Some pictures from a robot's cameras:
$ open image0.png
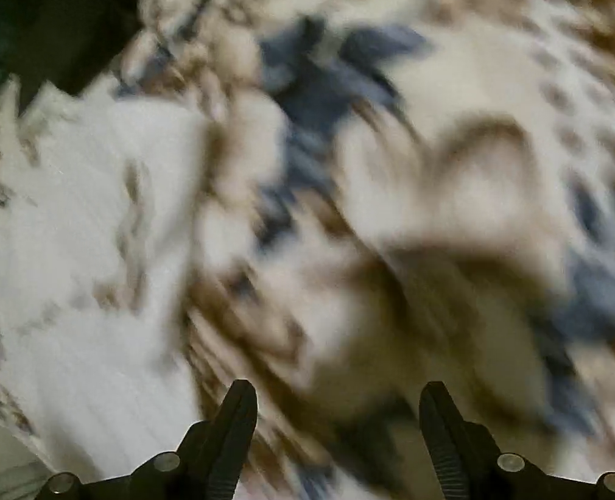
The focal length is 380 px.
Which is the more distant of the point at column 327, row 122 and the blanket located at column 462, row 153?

The point at column 327, row 122.

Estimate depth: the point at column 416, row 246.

Roughly 0.184 metres.

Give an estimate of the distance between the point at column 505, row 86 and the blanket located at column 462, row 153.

Roughly 0.046 metres.

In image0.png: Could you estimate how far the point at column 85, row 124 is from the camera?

Roughly 0.338 metres.

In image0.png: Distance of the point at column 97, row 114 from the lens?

Roughly 0.326 metres.

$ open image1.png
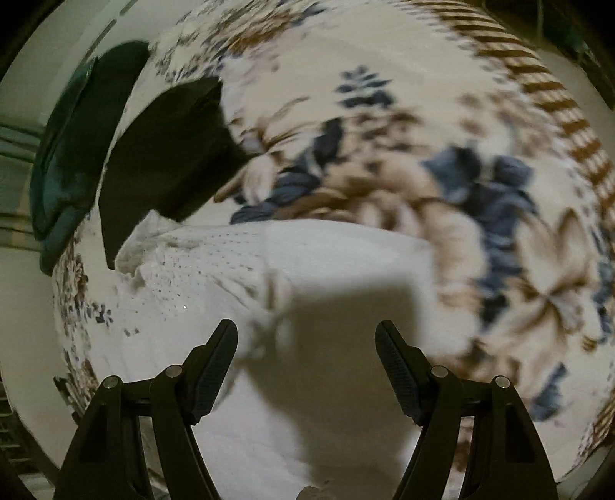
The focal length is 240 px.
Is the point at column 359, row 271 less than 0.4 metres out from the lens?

Yes.

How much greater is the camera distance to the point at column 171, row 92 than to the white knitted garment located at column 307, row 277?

Roughly 0.065 metres.

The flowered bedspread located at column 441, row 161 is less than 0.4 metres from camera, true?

Yes.

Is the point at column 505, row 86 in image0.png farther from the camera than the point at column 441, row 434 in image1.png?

Yes.

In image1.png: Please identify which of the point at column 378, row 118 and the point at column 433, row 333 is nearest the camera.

The point at column 433, row 333.

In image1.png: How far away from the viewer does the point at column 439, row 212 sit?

Roughly 0.161 metres.

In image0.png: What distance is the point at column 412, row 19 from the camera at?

Roughly 0.183 metres.

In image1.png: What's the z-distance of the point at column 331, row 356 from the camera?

Roughly 0.173 metres.

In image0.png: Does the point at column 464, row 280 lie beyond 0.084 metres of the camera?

Yes.

